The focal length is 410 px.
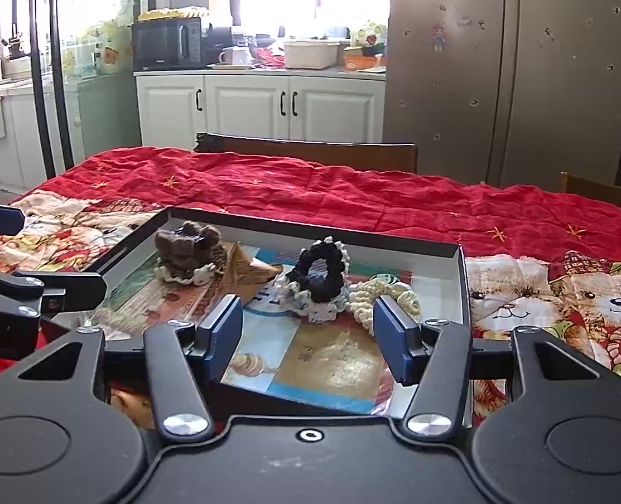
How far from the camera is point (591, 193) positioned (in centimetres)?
62.0

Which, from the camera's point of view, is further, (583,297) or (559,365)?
(583,297)

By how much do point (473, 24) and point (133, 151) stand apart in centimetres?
110.8

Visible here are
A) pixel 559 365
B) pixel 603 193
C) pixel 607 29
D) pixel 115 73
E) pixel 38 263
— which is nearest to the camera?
pixel 559 365

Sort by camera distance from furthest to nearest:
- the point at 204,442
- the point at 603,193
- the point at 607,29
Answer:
1. the point at 607,29
2. the point at 603,193
3. the point at 204,442

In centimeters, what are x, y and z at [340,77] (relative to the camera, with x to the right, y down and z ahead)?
(13.2, -75.5, 169.0)

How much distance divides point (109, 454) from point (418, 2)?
143.1cm

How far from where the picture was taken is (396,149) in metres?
0.73

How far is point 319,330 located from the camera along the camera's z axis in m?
0.33

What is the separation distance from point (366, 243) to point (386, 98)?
109.2cm

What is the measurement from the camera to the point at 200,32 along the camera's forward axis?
1.76 m

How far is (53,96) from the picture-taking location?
1618 millimetres

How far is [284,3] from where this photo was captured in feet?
6.59

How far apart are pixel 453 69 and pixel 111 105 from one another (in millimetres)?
1808

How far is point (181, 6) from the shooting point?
2.08 meters

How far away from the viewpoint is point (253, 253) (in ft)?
1.40

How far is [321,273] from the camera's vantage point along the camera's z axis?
0.38 meters

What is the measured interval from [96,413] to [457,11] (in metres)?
1.43

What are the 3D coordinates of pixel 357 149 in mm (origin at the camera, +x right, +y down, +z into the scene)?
(89, -190, 757)

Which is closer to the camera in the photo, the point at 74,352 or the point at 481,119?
the point at 74,352

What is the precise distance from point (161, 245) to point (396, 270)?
8.86 inches

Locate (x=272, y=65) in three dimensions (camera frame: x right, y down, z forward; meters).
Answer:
(-0.184, -0.878, 1.823)

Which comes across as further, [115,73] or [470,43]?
[115,73]
